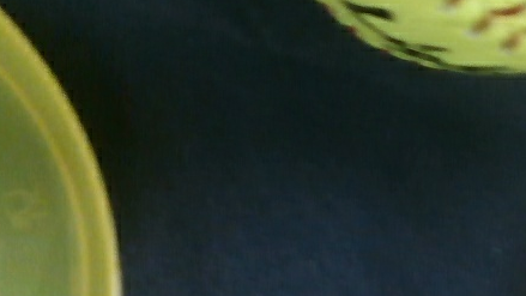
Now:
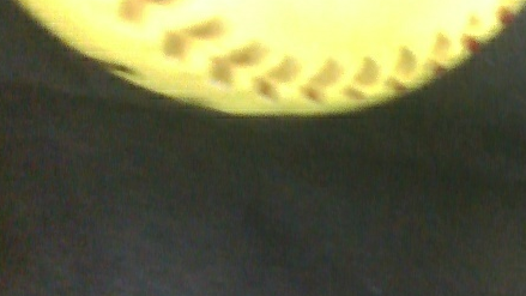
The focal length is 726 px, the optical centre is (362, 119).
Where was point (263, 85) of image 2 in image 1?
[510, 38]
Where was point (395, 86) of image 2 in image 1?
out of view
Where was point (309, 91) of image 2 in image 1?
out of view
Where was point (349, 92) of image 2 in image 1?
out of view
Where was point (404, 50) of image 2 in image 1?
out of view
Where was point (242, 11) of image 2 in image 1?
out of view
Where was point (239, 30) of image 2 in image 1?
out of view
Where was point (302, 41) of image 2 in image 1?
out of view
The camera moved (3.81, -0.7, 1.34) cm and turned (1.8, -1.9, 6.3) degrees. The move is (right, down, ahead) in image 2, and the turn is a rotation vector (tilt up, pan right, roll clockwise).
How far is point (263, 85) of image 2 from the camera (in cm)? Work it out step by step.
In image 1: (510, 38)
Lens distortion: small
Corrected for the turn = (510, 38) rotated by (-1.8, 1.9, -6.3) degrees = (526, 43)
Disparity in x = 526 - 263 = 263 px
Pixels from centre = 526 - 362 = 164 px
Depth = (focal length · move right - pixels from centre · move ahead) / disparity = (726 · 3.81 - 164 · 1.34) / 263 = (2766.06 - 219.76) / 263 = 2546.3 / 263 = 9.7 cm
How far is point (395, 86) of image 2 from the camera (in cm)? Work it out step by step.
In image 1: out of view, so can't triangulate
Estimated depth ≈ 10.4 cm
